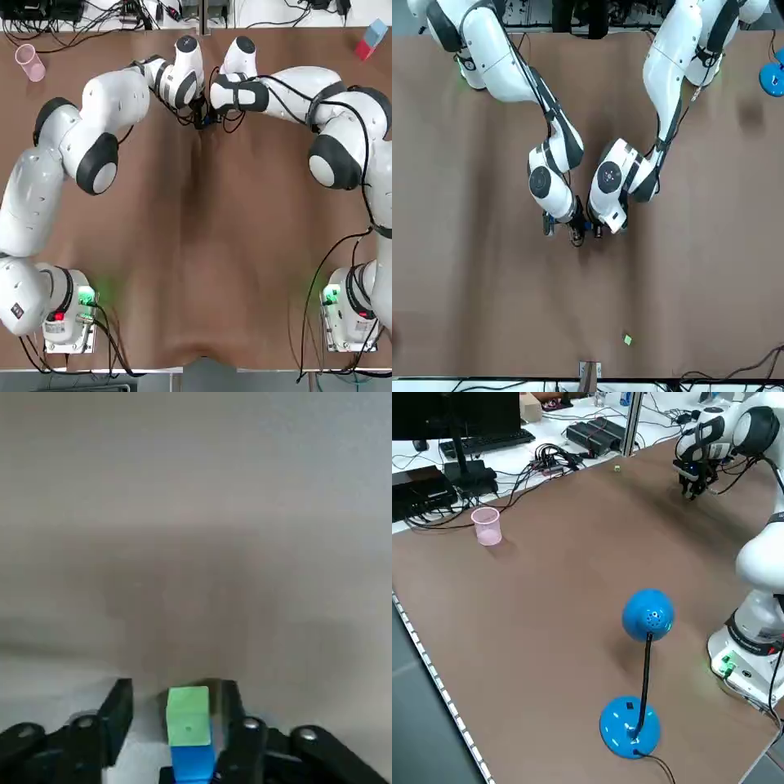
front-most of the small green magnetic cube located at <188, 715>, the spot at <268, 764> = The spot at <268, 764>.
point-to-point distance the spot at <104, 757>–the small green magnetic cube located at <188, 715> = 4.3 cm.
viewer distance to the spot at <336, 618> = 14.7 cm.
